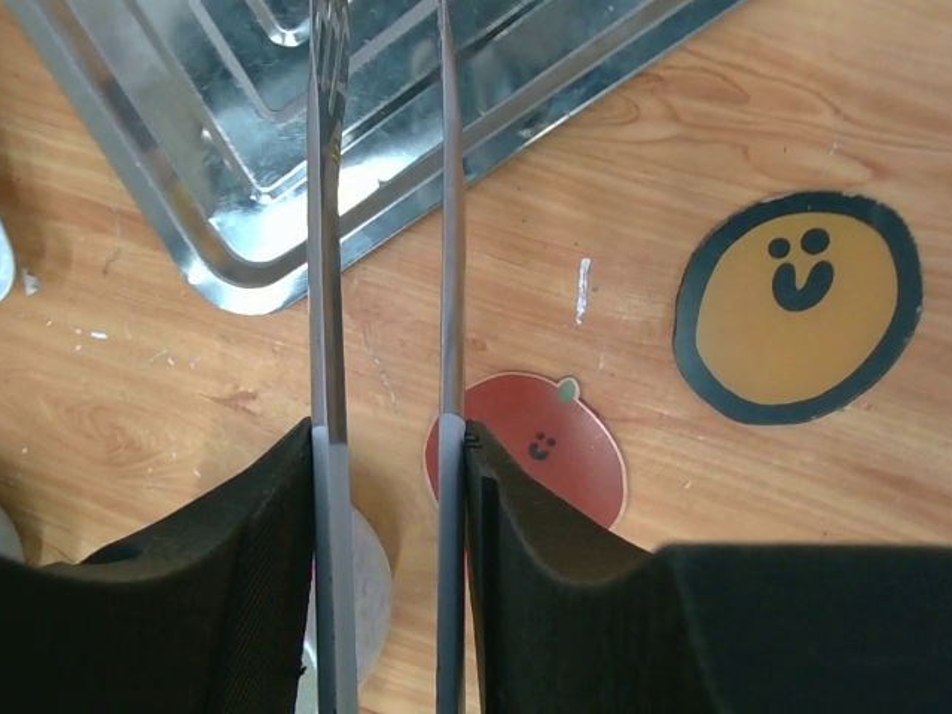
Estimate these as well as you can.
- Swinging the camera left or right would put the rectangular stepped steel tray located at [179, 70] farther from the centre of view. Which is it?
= right
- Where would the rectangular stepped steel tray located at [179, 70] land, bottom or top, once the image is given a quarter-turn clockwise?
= top
